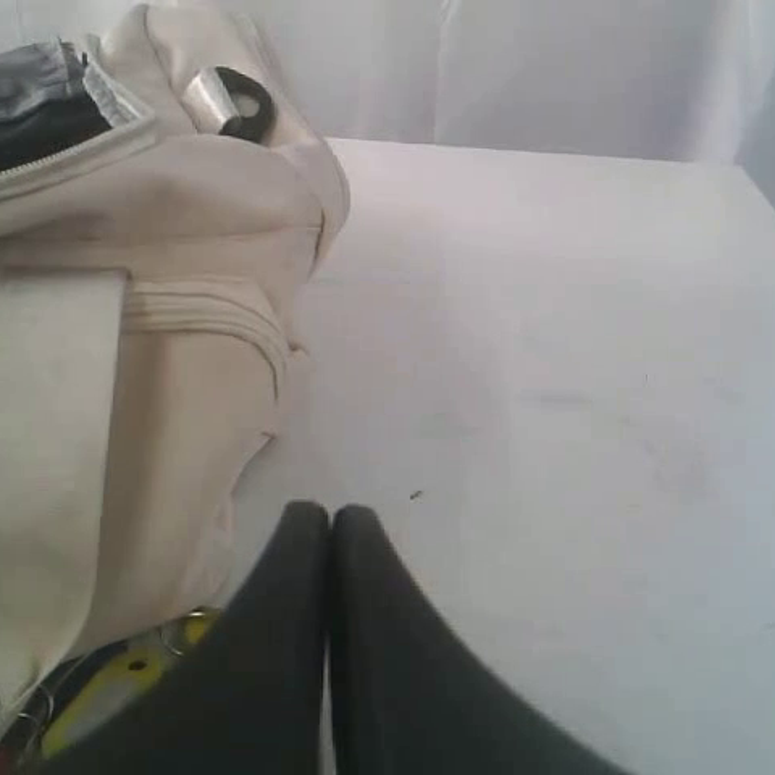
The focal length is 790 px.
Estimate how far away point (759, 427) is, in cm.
40.1
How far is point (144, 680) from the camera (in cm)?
26.4
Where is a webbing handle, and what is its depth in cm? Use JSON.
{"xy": [34, 485], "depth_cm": 22.4}
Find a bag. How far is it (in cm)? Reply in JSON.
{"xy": [58, 323], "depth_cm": 23.5}
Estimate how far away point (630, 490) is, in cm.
36.2
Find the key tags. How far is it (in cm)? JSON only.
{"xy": [115, 685], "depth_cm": 26.0}
